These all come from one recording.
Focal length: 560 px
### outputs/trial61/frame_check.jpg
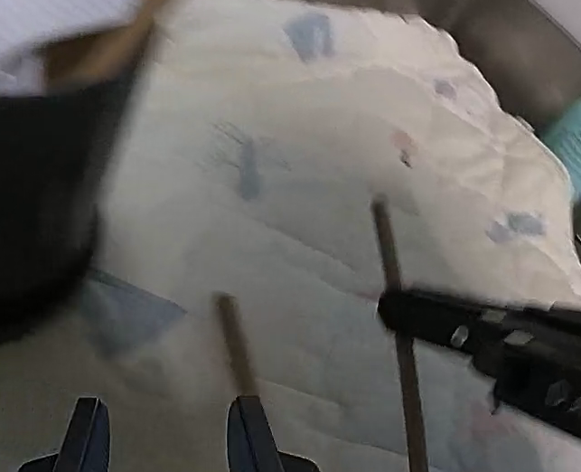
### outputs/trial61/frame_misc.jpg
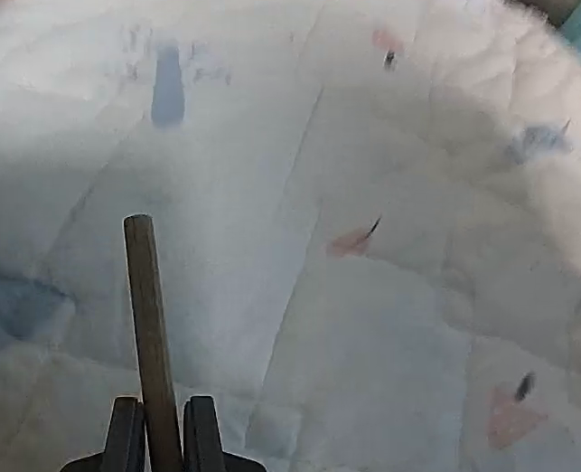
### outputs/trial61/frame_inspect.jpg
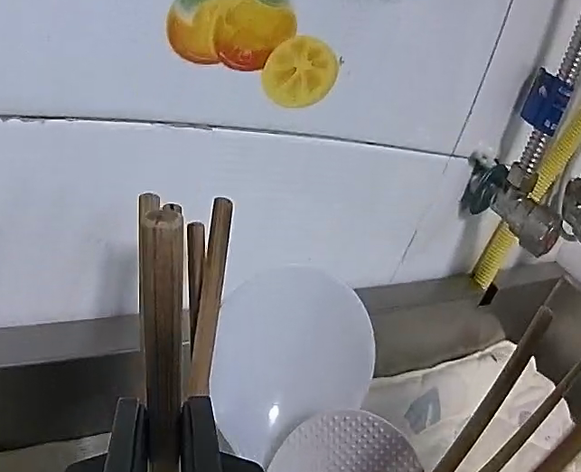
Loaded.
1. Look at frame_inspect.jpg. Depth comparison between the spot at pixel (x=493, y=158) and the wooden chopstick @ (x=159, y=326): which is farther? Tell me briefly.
That would be the spot at pixel (x=493, y=158).
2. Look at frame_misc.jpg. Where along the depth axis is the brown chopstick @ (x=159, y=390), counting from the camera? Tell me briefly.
I'd estimate 11.6 centimeters.
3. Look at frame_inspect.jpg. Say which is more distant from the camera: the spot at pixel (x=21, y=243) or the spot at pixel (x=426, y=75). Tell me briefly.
The spot at pixel (x=426, y=75) is the more distant one.
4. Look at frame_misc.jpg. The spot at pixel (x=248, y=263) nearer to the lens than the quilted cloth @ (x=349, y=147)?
yes
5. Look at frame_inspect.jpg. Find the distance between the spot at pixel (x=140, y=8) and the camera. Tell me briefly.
The depth is 20.1 centimeters.
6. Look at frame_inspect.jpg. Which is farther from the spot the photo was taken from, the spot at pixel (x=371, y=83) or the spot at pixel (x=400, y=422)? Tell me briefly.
The spot at pixel (x=400, y=422).
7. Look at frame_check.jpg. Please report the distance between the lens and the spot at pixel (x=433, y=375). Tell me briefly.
Approximately 27.0 centimeters.
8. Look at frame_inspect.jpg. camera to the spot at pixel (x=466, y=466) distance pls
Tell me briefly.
The spot at pixel (x=466, y=466) sits about 43.0 centimeters away.
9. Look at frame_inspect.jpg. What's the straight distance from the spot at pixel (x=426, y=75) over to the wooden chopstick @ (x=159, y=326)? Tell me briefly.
Around 26.3 centimeters.
